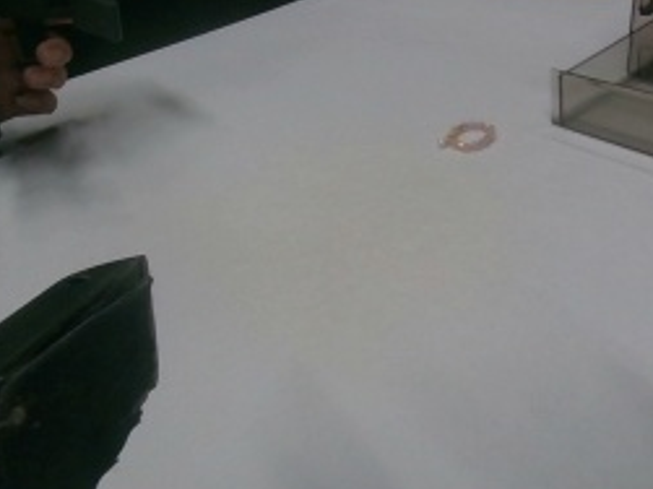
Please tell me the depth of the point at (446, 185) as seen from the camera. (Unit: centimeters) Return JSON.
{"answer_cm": 26.8}
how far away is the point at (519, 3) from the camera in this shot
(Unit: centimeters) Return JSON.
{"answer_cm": 46.8}
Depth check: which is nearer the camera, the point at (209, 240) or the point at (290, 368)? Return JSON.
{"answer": "point at (290, 368)"}
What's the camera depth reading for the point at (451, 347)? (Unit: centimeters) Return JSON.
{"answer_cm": 18.9}
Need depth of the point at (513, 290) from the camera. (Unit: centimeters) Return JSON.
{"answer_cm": 20.2}
